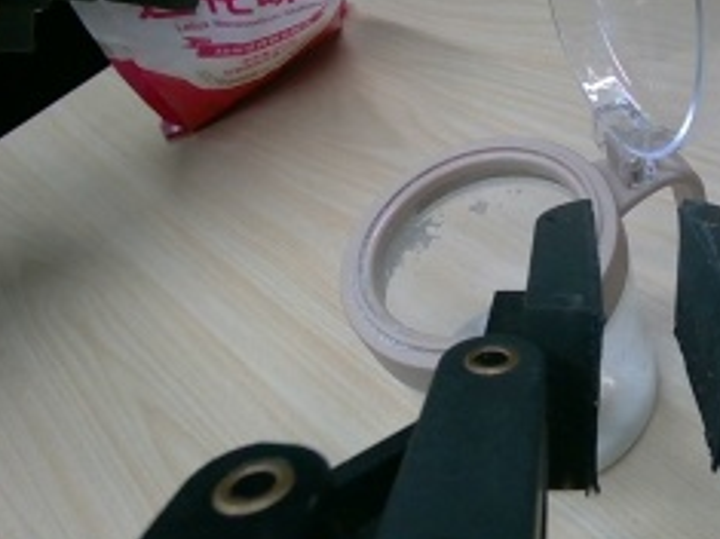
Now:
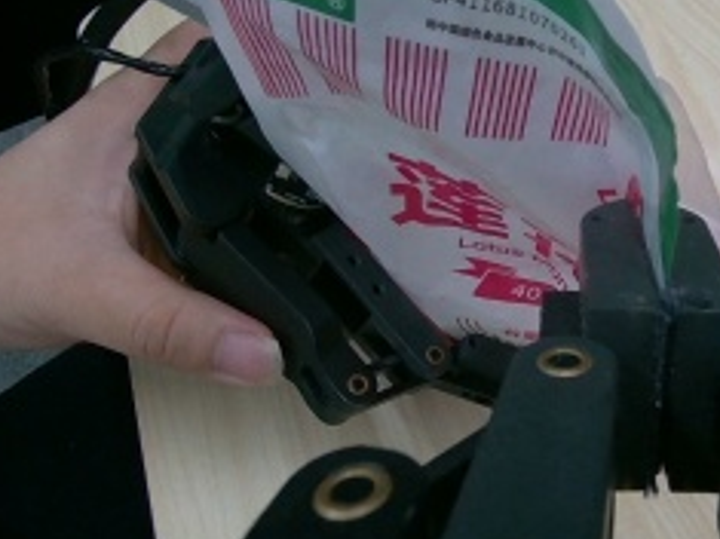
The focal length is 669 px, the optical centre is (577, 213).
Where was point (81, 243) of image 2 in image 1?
out of view
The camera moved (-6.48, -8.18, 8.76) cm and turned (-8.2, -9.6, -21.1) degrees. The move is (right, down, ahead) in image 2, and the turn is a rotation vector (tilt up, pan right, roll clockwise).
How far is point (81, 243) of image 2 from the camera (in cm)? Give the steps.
Match in image 1: out of view, so can't triangulate
Depth ≈ 17.1 cm
